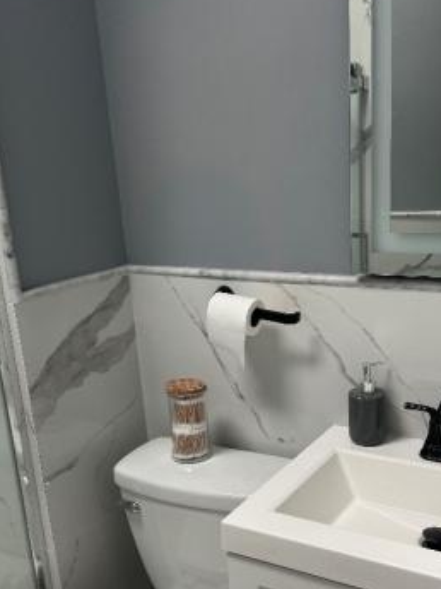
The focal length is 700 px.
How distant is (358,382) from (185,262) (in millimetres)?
533

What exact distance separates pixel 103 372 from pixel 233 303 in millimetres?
445

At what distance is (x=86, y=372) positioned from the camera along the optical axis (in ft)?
5.75

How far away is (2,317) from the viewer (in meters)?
1.61

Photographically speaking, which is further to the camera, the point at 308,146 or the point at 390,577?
the point at 308,146

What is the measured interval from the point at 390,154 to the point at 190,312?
2.09 feet

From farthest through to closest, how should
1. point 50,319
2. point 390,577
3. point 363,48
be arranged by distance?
point 50,319, point 363,48, point 390,577

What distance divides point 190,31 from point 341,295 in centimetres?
67

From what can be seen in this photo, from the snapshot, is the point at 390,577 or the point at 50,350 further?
the point at 50,350

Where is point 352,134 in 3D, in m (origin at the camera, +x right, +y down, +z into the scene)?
(0.27, -0.32, 1.45)

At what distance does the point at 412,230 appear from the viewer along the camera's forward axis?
1404 mm

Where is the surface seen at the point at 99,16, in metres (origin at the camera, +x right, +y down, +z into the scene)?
(-0.28, -0.65, 1.77)

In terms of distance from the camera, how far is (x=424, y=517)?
1.32m

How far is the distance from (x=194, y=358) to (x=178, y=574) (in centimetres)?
53

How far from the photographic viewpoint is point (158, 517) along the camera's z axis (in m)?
1.60

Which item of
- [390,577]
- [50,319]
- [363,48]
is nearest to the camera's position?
[390,577]

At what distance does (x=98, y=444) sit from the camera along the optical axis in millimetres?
1789

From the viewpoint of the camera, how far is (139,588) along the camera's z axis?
192cm

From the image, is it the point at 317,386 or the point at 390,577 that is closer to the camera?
the point at 390,577

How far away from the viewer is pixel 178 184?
1.73 meters

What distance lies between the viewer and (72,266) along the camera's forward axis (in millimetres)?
1720

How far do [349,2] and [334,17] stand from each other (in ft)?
0.14

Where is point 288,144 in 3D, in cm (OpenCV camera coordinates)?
(15, -32, 155)
